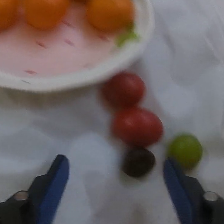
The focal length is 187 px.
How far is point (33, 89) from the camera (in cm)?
11.7
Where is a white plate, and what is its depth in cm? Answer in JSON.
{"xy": [65, 75], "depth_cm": 13.2}
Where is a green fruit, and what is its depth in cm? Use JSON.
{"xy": [184, 150], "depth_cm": 14.0}
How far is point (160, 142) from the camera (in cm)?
15.8
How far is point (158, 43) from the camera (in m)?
0.186
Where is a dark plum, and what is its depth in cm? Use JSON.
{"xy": [138, 162], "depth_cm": 13.8}
